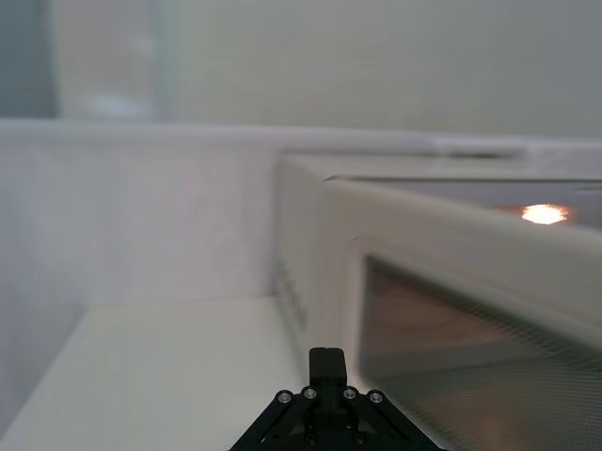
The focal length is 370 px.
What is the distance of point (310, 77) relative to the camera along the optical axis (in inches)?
27.54

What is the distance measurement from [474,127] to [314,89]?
381 mm

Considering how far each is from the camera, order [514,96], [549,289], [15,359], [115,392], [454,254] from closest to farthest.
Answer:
[549,289], [454,254], [115,392], [15,359], [514,96]

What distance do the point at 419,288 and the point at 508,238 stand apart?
0.083 metres

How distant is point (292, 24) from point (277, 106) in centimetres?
14.6

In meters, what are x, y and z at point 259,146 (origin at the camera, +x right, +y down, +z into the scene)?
(-0.071, -0.126, 0.588)

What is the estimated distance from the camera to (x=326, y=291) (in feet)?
1.164

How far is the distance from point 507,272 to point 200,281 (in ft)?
1.698

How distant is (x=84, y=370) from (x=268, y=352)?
0.228 metres

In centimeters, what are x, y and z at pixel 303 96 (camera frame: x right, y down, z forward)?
(-0.2, -24.5, 70.4)

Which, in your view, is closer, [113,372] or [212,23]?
[113,372]

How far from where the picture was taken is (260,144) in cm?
58.7

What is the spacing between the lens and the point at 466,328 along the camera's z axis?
0.248 m

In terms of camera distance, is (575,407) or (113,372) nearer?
(575,407)

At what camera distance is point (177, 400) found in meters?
0.414

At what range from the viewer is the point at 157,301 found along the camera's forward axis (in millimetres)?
624

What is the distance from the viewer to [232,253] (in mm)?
633

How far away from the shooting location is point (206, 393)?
1.410 feet

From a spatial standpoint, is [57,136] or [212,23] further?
[212,23]

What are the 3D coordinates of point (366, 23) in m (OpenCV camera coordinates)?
(0.118, -0.384, 0.704)

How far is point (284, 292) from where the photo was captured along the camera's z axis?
581mm

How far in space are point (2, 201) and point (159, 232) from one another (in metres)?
0.212

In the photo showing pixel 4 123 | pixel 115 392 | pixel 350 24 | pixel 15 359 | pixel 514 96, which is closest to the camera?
pixel 115 392
